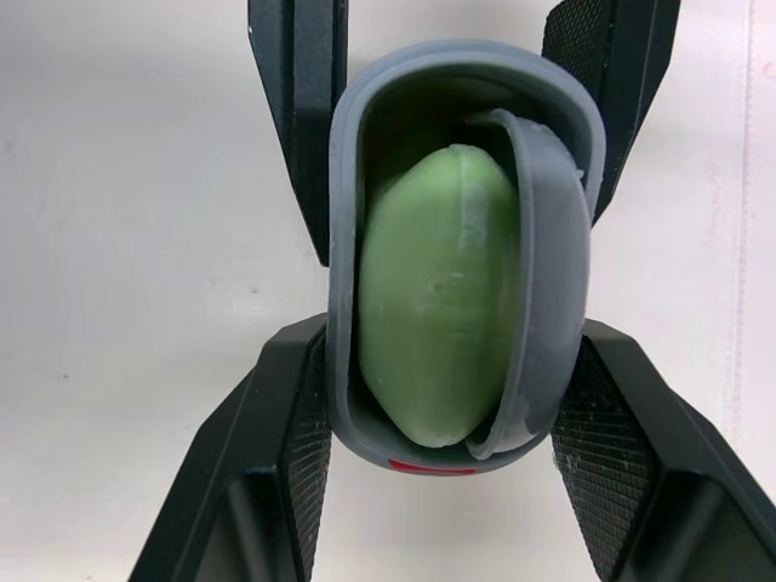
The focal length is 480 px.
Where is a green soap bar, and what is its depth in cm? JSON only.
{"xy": [443, 292], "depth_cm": 6.3}
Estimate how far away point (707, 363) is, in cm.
15.9
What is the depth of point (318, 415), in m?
0.071
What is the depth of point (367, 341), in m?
0.071
